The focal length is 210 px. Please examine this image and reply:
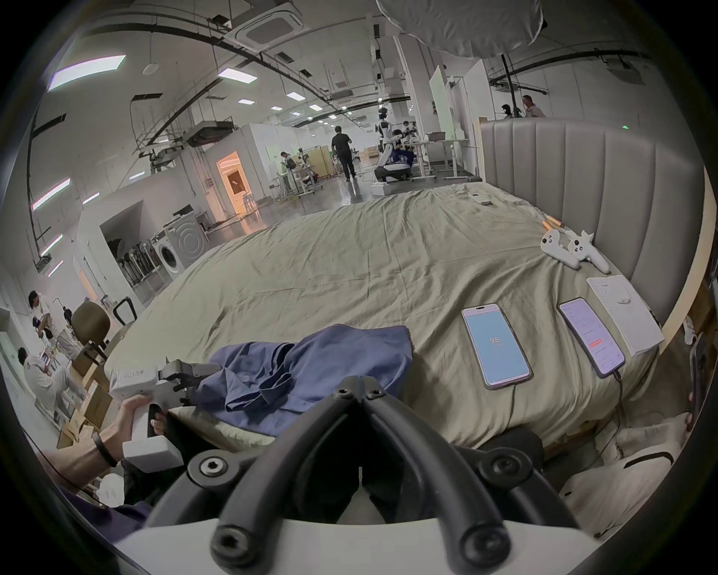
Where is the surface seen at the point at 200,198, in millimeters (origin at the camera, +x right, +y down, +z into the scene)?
(-5739, -3194, 5819)

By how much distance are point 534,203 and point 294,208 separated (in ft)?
14.884

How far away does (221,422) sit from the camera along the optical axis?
0.259 meters

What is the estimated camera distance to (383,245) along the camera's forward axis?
0.611m

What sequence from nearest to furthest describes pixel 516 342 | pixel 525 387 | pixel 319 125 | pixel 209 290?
pixel 525 387 → pixel 516 342 → pixel 209 290 → pixel 319 125

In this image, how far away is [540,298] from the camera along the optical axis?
0.993 ft

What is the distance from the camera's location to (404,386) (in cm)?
26.4

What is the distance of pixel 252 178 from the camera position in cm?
611.6

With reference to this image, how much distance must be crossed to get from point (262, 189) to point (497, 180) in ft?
24.236

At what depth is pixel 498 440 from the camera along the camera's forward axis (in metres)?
0.172

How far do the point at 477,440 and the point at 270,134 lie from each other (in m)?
8.853

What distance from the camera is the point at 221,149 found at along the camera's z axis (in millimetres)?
5455

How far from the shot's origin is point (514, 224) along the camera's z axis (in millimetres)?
529

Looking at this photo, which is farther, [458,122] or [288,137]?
[288,137]

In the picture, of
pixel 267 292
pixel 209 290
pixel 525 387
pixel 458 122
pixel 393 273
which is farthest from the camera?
pixel 458 122

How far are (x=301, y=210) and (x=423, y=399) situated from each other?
4.229m

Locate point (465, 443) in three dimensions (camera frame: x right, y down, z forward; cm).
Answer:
(12.4, 18.2, 18.4)

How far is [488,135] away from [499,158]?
5.96 inches

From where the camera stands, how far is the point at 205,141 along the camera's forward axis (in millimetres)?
4686

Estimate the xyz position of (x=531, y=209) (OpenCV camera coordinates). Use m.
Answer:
(0.633, -0.288, 0.576)

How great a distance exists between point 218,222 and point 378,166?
5.972 meters

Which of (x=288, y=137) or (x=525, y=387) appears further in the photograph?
(x=288, y=137)

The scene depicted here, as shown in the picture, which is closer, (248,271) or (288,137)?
(248,271)
